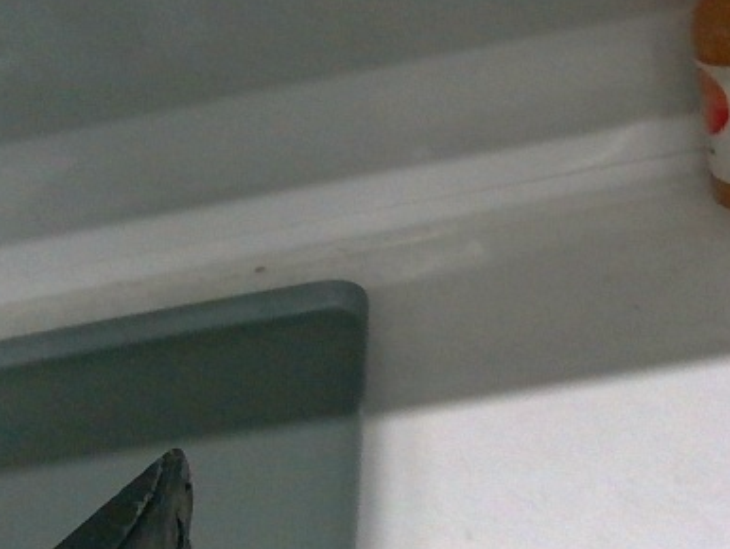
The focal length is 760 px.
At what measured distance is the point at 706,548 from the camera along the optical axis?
11.06 inches

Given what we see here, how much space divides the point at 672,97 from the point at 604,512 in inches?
12.55

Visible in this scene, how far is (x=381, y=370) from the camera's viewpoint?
430 millimetres

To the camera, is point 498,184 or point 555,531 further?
point 498,184

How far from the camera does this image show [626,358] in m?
0.389

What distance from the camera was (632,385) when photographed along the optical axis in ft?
1.216

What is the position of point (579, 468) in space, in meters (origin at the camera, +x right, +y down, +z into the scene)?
(0.097, 0.087, 0.332)

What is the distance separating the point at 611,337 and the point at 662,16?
8.84 inches

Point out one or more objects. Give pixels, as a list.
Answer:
- tray [95, 474]

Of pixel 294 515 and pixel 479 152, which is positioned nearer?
pixel 294 515

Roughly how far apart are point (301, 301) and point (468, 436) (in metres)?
0.165

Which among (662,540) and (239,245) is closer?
(662,540)

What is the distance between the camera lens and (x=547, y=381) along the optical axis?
15.30 inches

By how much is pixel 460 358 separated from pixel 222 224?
0.234 meters

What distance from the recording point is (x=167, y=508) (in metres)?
0.092

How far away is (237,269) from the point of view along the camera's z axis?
0.569 metres

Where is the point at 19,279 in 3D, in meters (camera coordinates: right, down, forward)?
(-0.265, 0.004, 0.606)

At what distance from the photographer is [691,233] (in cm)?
47.2
